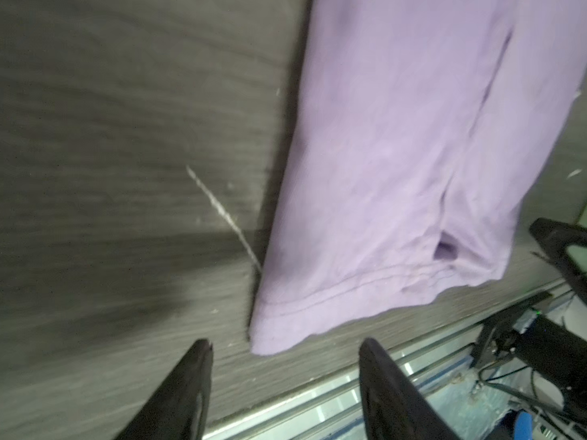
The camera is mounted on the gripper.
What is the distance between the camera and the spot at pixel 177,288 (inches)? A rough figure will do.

4

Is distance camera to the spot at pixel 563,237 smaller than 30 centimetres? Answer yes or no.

yes

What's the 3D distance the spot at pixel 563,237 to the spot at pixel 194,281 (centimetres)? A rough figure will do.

24

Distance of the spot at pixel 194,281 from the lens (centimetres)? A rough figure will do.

11

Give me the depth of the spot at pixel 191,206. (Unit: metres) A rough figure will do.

0.09

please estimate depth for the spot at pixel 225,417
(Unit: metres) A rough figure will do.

0.15

